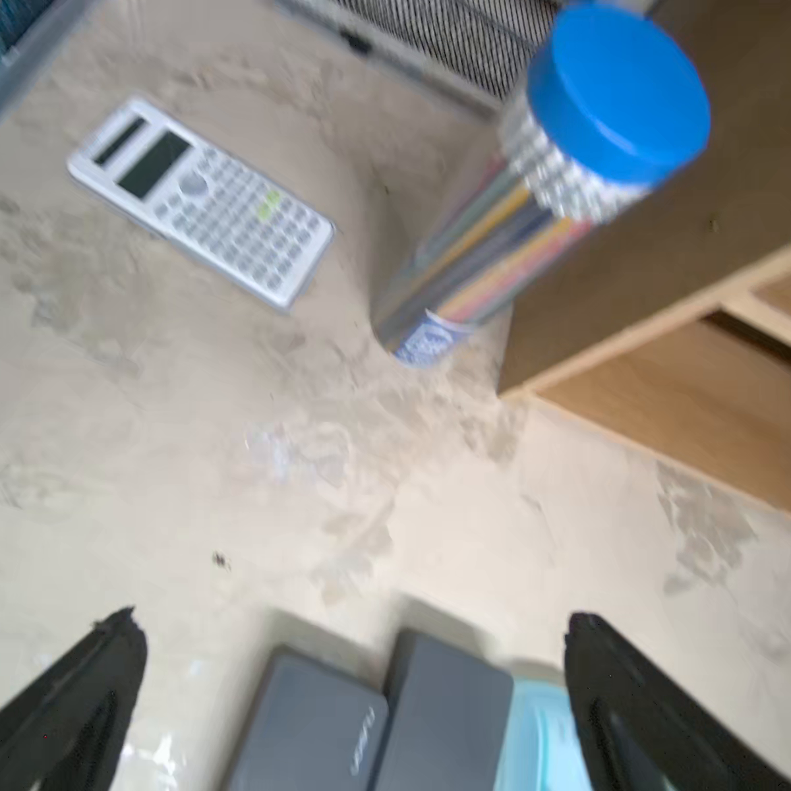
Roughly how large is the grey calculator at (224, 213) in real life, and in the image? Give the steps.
True size ≈ 17.3 cm
Edge pixels: (94, 132), (314, 269)
Size in the image = sqrt((314 - 94)^2 + (269 - 132)^2) = 259 px
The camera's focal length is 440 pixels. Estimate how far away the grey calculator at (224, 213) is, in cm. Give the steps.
Depth = focal length * true size / size in the image = 440 * 17.3 / 259 = 29.4 cm
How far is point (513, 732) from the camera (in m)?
0.263
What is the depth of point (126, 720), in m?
0.087
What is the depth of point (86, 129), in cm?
31.9
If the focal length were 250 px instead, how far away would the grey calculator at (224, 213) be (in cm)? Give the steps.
Depth = focal length * true size / size in the image = 250 * 17.3 / 259 = 16.7 cm
